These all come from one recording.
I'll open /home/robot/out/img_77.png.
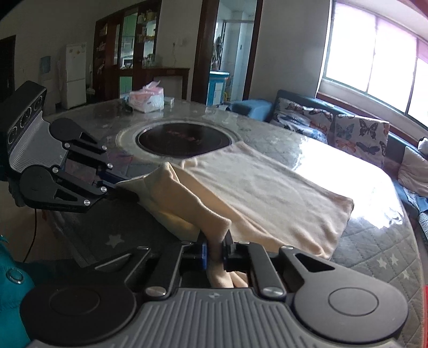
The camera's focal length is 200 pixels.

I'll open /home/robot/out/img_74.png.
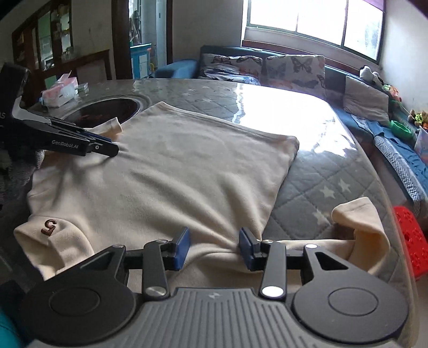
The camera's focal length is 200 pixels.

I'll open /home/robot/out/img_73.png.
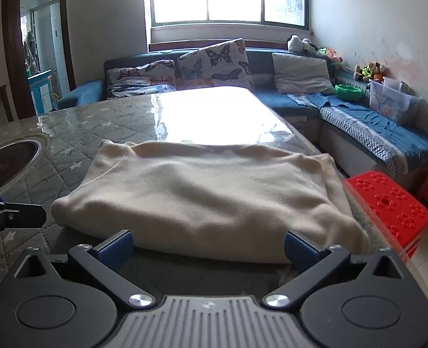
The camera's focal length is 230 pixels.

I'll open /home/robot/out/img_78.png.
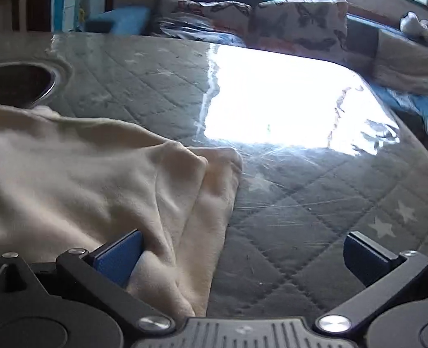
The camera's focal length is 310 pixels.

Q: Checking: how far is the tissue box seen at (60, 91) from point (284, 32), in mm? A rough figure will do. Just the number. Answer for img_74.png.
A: 2703
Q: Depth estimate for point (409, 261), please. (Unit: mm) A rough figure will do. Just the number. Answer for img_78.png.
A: 81
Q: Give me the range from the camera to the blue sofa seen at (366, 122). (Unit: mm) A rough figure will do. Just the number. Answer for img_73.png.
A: 1292
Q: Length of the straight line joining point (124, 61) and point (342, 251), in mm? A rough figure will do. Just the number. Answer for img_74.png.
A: 2890
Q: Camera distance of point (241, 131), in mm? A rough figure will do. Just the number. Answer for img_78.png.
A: 294
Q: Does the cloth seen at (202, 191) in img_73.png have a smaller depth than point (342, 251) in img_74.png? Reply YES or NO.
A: NO
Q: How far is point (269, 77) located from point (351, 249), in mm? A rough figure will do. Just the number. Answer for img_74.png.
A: 1909
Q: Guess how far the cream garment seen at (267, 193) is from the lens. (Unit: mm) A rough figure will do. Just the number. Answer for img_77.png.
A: 310
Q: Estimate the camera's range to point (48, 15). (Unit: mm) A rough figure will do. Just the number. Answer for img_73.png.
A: 2551
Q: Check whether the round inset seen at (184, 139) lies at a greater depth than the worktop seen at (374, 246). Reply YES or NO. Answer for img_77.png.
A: YES
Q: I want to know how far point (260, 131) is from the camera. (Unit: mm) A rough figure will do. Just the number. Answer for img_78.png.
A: 300
